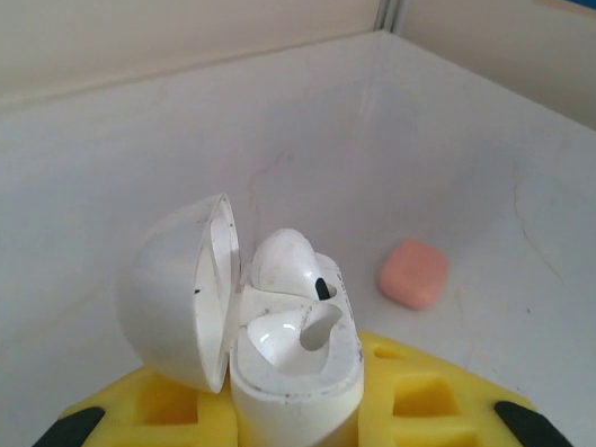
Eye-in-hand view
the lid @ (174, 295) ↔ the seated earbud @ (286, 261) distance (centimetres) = 2
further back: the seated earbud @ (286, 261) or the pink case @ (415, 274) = pink case
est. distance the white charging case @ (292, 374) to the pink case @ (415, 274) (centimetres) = 29
